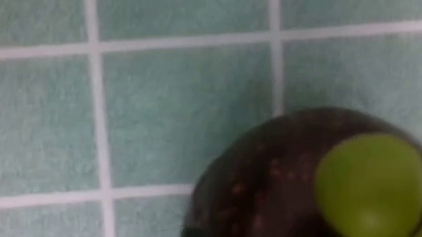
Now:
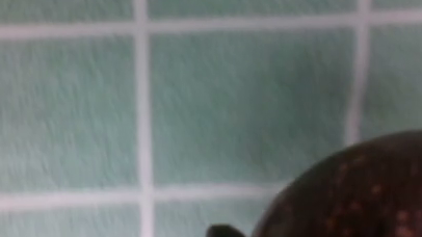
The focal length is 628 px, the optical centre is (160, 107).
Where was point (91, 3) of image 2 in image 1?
[52, 29]
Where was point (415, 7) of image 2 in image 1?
[318, 25]
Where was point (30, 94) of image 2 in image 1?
[3, 106]
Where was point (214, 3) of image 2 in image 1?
[153, 26]
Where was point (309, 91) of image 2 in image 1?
[237, 98]
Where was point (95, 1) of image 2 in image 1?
[55, 27]
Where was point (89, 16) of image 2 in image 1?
[51, 39]
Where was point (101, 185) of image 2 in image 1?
[65, 185]
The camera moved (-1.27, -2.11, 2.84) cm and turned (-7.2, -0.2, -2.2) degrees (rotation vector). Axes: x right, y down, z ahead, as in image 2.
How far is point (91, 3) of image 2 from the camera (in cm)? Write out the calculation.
In image 1: (52, 29)
Lens distortion: small
Corrected for the turn = (52, 29) rotated by (7.2, 0.2, 2.2) degrees = (56, -57)
Parallax in y = -57 − 3 = -60 px
Pixels from centre = -57 − 107 = -164 px
Depth = (focal length × move down − pixels from centre × move ahead) / parallax = (628 × (-2.11) − (-164) × 2.84) / (-60) = (-1325.08 − (-465.76)) / (-60) = -859.32 / (-60) = 14.3 cm
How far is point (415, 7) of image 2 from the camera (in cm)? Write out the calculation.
In image 1: (318, 25)
Lens distortion: small
Corrected for the turn = (318, 25) rotated by (7.2, 0.2, 2.2) degrees = (329, -51)
Parallax in x = 329 − 415 = -86 px
Pixels from centre = 329 − 160 = 169 px
Depth = (focal length × move right − pixels from centre × move ahead) / parallax = (628 × (-1.27) − 169 × 2.84) / (-86) = (-797.56 − 479.96) / (-86) = -1277.52 / (-86) = 14.9 cm
